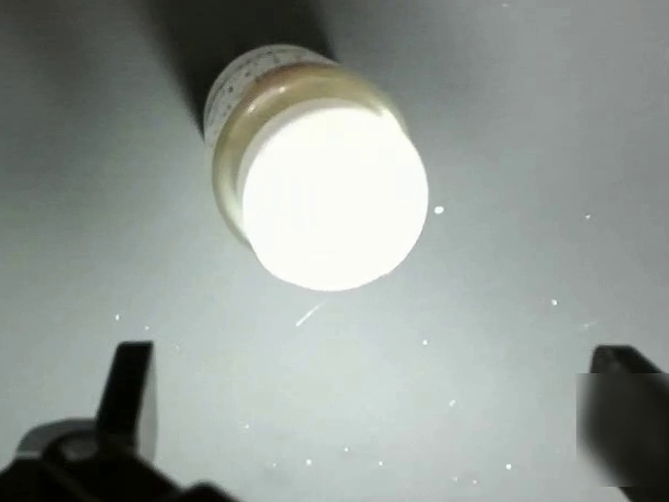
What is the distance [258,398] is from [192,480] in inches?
1.78

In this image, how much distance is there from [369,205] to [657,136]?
0.563 ft

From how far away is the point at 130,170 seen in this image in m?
0.27

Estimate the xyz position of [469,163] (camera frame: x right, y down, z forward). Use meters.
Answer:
(0.047, -0.031, 0.294)

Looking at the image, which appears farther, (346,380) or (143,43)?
(346,380)

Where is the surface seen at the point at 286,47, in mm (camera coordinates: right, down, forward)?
(-16, -64, 255)

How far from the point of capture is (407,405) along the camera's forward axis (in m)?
0.32

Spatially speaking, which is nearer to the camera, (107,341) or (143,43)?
(143,43)

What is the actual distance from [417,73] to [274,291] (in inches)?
3.60

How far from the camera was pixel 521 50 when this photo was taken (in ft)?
0.94

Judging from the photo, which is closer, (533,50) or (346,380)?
(533,50)

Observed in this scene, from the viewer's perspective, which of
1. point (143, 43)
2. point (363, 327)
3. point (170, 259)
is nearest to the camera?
point (143, 43)

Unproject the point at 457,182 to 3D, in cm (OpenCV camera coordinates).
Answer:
(4.3, -2.4, 29.6)

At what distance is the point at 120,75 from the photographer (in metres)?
0.26

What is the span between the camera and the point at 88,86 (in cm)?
25.9

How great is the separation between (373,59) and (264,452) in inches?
6.16

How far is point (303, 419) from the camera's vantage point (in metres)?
0.32

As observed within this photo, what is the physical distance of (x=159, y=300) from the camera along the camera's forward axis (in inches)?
11.35

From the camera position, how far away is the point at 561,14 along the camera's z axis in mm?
284

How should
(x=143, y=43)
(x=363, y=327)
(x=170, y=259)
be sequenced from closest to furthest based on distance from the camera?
(x=143, y=43), (x=170, y=259), (x=363, y=327)

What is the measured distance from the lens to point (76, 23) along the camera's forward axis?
0.25 metres

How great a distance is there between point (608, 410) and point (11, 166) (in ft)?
0.66

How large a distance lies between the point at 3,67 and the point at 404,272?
0.518 feet
